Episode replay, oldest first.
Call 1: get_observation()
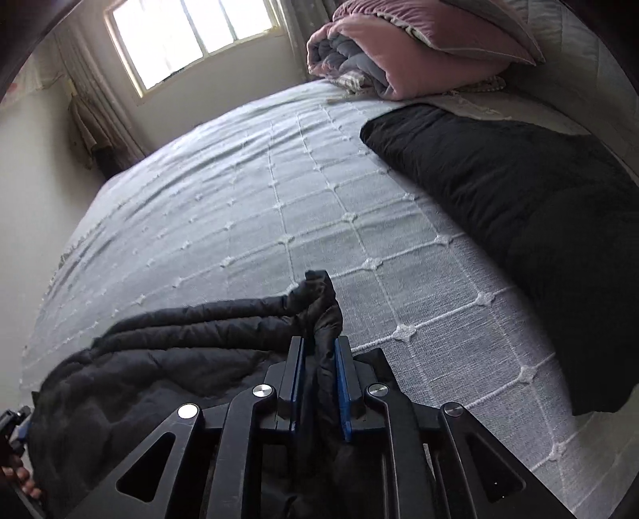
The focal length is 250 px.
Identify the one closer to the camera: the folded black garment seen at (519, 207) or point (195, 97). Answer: the folded black garment seen at (519, 207)
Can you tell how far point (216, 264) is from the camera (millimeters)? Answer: roughly 262 mm
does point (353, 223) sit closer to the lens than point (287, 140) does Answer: yes
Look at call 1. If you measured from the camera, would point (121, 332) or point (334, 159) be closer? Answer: point (121, 332)
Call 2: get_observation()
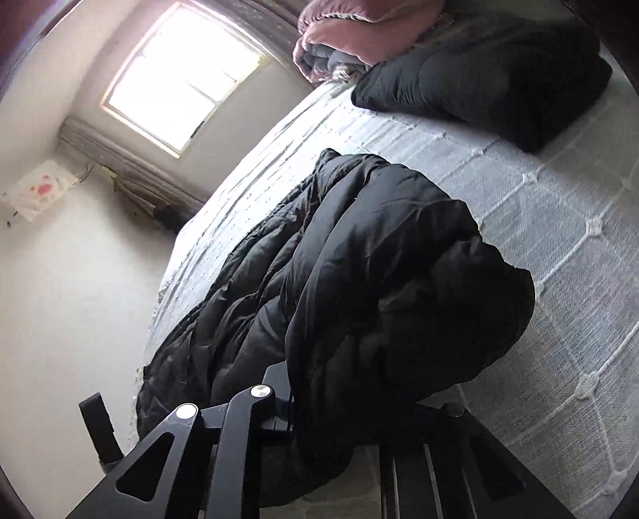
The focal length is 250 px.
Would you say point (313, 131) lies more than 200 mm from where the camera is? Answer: yes
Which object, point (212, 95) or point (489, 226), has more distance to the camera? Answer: point (212, 95)
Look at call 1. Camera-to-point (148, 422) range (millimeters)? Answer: roughly 127 mm
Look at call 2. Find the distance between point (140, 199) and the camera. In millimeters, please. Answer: roughly 1677 mm
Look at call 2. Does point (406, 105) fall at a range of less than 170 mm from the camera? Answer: no
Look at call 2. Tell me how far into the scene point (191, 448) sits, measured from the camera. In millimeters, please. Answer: roughly 52 mm
